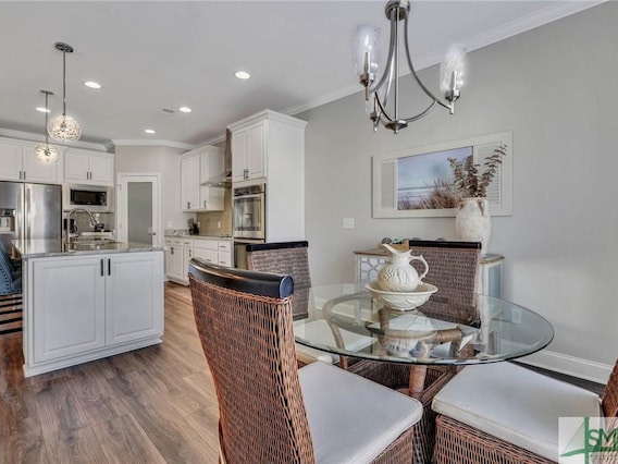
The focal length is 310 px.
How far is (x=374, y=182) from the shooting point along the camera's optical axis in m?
3.29

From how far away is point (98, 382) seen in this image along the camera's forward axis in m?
2.19

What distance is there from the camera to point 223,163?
216 inches

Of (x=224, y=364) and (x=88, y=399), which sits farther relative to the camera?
(x=88, y=399)

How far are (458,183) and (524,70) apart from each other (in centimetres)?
95

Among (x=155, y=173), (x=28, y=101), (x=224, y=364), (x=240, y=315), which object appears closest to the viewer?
(x=240, y=315)

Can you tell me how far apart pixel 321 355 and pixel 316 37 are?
8.53ft

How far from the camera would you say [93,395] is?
2.02 m

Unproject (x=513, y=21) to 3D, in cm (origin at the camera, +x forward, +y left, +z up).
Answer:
(231, -155, 160)

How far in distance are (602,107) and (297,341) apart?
2.50m

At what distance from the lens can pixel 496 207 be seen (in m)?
2.46

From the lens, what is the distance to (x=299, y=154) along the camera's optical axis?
4.05 meters

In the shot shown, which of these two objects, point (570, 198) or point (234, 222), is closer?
point (570, 198)

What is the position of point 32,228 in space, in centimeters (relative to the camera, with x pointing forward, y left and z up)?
(501, 425, 6)

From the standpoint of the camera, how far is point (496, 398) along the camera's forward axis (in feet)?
3.37

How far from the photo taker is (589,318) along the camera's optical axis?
81.6 inches

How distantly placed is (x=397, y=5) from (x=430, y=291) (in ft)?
4.50

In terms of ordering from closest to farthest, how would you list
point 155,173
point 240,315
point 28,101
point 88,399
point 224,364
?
point 240,315, point 224,364, point 88,399, point 28,101, point 155,173

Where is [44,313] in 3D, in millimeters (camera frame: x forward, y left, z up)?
(2293, 1862, -572)

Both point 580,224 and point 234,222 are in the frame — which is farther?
point 234,222

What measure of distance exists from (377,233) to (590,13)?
2284mm

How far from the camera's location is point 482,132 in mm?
2545

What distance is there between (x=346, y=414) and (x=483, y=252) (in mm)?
1947
